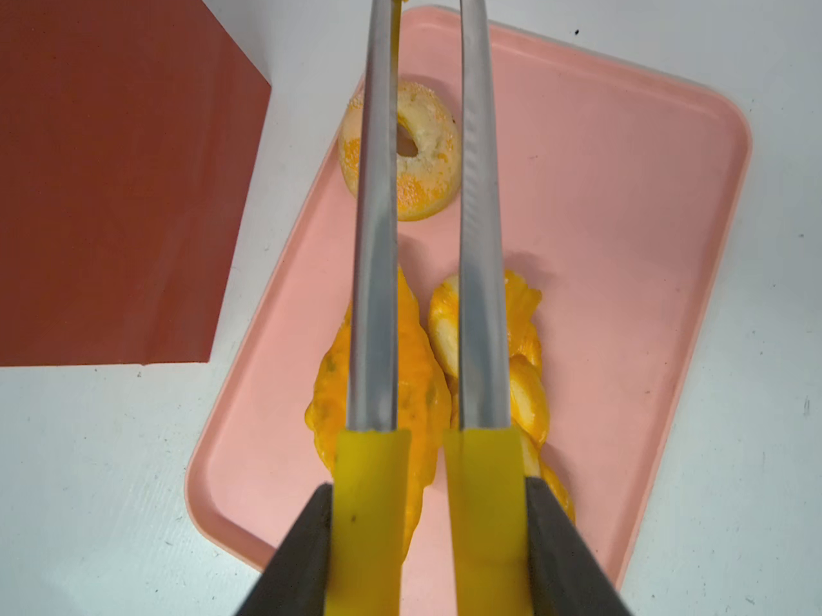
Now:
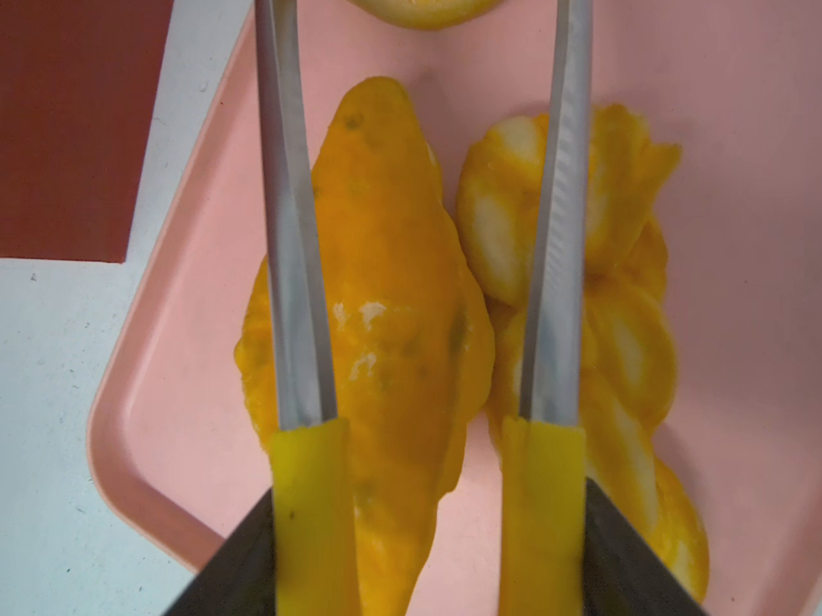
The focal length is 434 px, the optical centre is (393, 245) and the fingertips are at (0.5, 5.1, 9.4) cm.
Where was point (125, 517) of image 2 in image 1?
[211, 537]
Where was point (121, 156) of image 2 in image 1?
[215, 294]
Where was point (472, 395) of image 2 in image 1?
[440, 430]
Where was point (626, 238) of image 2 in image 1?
[518, 338]
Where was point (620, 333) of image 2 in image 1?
[518, 392]
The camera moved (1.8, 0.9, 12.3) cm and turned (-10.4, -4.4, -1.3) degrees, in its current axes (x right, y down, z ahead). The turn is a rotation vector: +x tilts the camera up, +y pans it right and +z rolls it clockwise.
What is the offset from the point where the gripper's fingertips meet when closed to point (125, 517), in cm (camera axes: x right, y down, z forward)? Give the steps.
Same point in image 1: (211, 537)
Lens distortion: small
With the camera's turn undone = (211, 537) rotated by (10.4, 4.4, 1.3) degrees = (259, 425)
Shift in x = 259 − 125 = 134 px
Pixels from centre = 259 − 393 = -134 px
Depth = (focal length × move right − pixels from centre × move ahead) / shift = (434 × 1.8 − (-134) × 12.3) / 134 = (781.2 − (-1648.2)) / 134 = 2429.4 / 134 = 18.1 cm
Right of the camera ≈ -11.3 cm
Down from the camera ≈ 10.6 cm
From the fingertips = (right, down, depth) − fingertips = (-11.3, 10.6, 18.1) − (0.5, 5.1, 9.4) = (-11.8, 5.5, 8.7) cm
Would the fingertips close on that exact spot? no
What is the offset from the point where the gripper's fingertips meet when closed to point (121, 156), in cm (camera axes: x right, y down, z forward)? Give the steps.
Same point in image 1: (215, 294)
Lens distortion: small
With the camera's turn undone = (215, 294) rotated by (10.4, 4.4, 1.3) degrees = (253, 211)
Shift in x = 253 − 121 = 132 px
Pixels from centre = 253 − 393 = -140 px
Depth = (focal length × move right − pixels from centre × move ahead) / shift = (434 × 1.8 − (-140) × 12.3) / 132 = (781.2 − (-1722)) / 132 = 2503.2 / 132 = 19.0 cm
Right of the camera ≈ -12.0 cm
Down from the camera ≈ -3.7 cm
From the fingertips = (right, down, depth) − fingertips = (-12.0, -3.7, 19.0) − (0.5, 5.1, 9.4) = (-12.5, -8.8, 9.6) cm
Would the fingertips close on that exact spot? no
